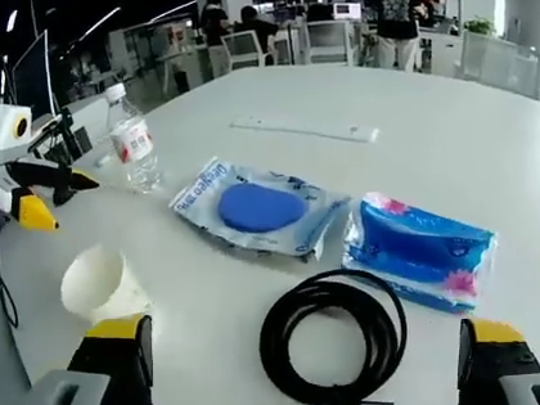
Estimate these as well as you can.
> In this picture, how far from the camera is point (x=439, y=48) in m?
2.05 metres
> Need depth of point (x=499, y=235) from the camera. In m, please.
0.22 metres
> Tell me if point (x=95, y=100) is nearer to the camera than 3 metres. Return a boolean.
true
